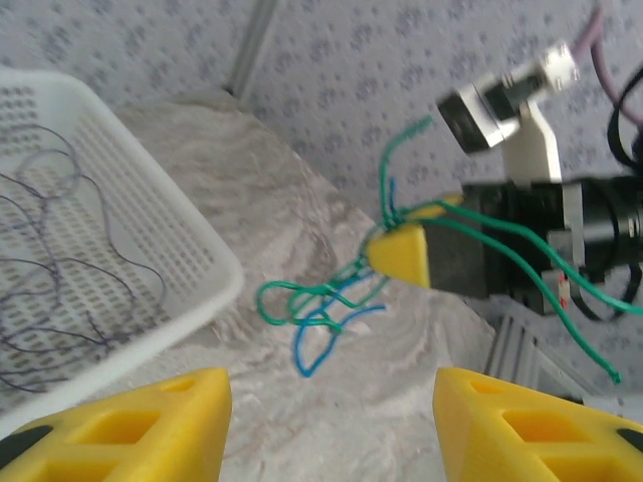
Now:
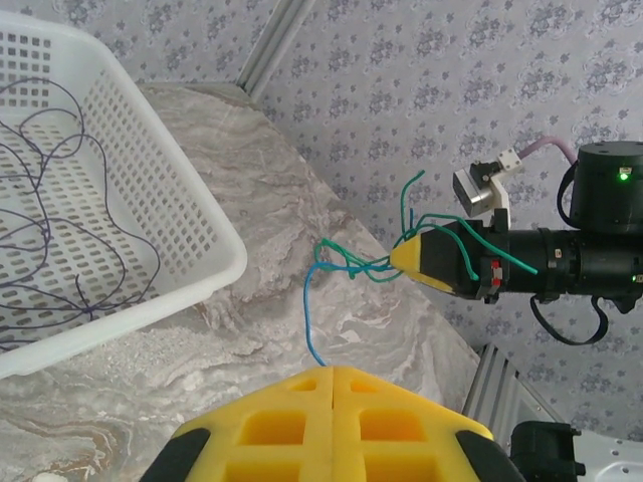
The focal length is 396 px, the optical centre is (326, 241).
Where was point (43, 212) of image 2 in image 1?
[50, 254]
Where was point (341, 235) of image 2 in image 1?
[343, 227]
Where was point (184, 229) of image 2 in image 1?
[182, 251]
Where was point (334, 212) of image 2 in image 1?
[333, 205]
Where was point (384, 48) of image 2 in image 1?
[362, 32]
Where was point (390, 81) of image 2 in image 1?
[373, 65]
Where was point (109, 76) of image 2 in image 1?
[89, 111]
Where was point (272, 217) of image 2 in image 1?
[272, 221]
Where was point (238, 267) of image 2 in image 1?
[236, 283]
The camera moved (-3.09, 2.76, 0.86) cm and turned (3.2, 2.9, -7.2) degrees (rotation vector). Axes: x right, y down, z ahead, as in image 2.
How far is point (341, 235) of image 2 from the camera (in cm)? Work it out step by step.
In image 1: (343, 227)
Lens distortion: small
With the camera's turn undone = (343, 227) rotated by (-3.2, -2.9, 7.2) degrees = (323, 250)
Parallax in x = 323 - 341 = -18 px
Pixels from centre = 323 - 326 = -3 px
Depth = (focal length * move right - pixels from centre * move ahead) / parallax = (396 * (-3.09) - (-3) * 0.86) / (-18) = (-1223.64 - (-2.58)) / (-18) = -1221.06 / (-18) = 67.8 cm
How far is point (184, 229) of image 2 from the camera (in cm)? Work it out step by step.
In image 1: (182, 251)
Lens distortion: small
With the camera's turn undone = (182, 251) rotated by (-3.2, -2.9, 7.2) degrees = (157, 254)
Parallax in x = 157 - 184 = -27 px
Pixels from centre = 157 - 326 = -169 px
Depth = (focal length * move right - pixels from centre * move ahead) / parallax = (396 * (-3.09) - (-169) * 0.86) / (-27) = (-1223.64 - (-145.34)) / (-27) = -1078.3 / (-27) = 39.9 cm
